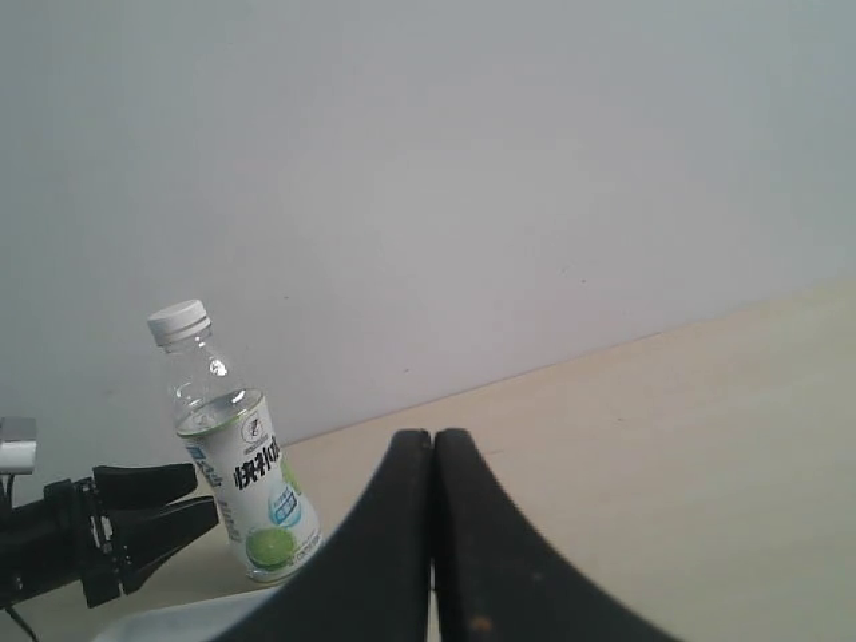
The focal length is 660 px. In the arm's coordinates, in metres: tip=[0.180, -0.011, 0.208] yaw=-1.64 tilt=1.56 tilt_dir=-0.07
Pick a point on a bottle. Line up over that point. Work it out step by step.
Bottle: pixel (241, 468)
Where the gripper would land: below the image
Offset right in the image ≈ -0.190 m
Offset up in the image ≈ 0.297 m
Image right, in the arm's axes = (cos(yaw), sin(yaw)) = (cos(-1.64), sin(-1.64)) = (-0.069, -0.998)
Image up, in the arm's axes = (-sin(yaw), cos(yaw)) = (0.998, -0.069)
Move = offset right × image right + offset up × image up = -0.190 × (-0.069, -0.998) + 0.297 × (0.998, -0.069) = (0.310, 0.169) m
Target = tip + move = (0.180, -0.011) + (0.310, 0.169) = (0.490, 0.158) m
Length of the move = √(0.310² + 0.169²) = 0.353 m
Already lined up (within 0.02 m)? 0.353 ≥ 0.02, so no
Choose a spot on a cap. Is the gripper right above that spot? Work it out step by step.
Cap: pixel (178, 323)
Where the gripper would land: below the image
Offset right in the image ≈ -0.188 m
Offset up in the image ≈ 0.311 m
Image right, in the arm's axes = (cos(yaw), sin(yaw)) = (cos(-1.64), sin(-1.64)) = (-0.069, -0.998)
Image up, in the arm's axes = (-sin(yaw), cos(yaw)) = (0.998, -0.069)
Move = offset right × image right + offset up × image up = -0.188 × (-0.069, -0.998) + 0.311 × (0.998, -0.069) = (0.323, 0.166) m
Target = tip + move = (0.180, -0.011) + (0.323, 0.166) = (0.503, 0.155) m
Length of the move = √(0.323² + 0.166²) = 0.363 m
Lined up (within 0.02 m)? 0.363 ≥ 0.02, so no
